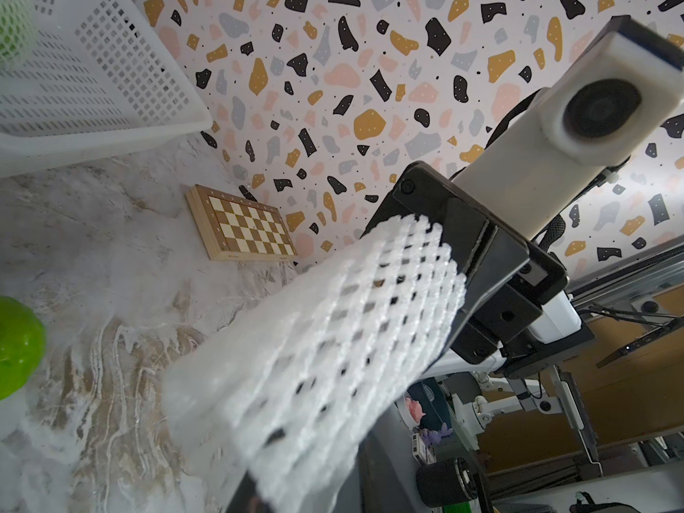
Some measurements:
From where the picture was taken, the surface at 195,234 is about 19 inches away.
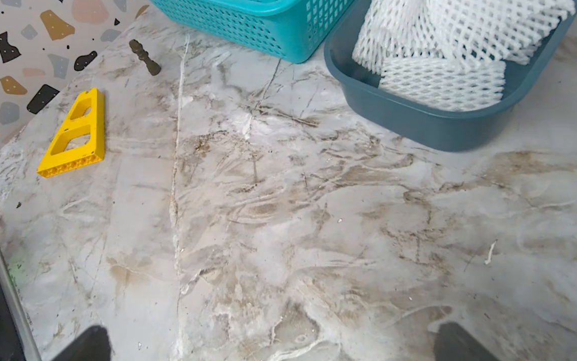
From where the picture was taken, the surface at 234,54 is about 17 inches away.
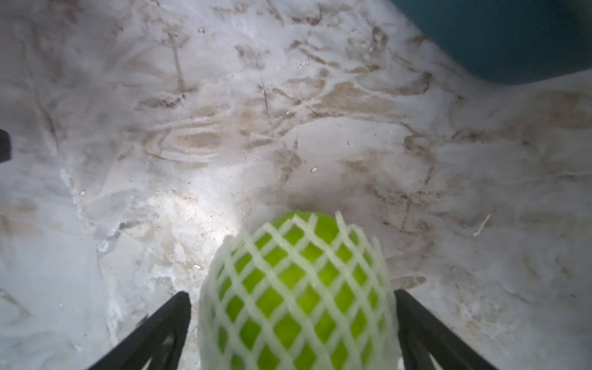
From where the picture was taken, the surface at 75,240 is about 6 inches away.
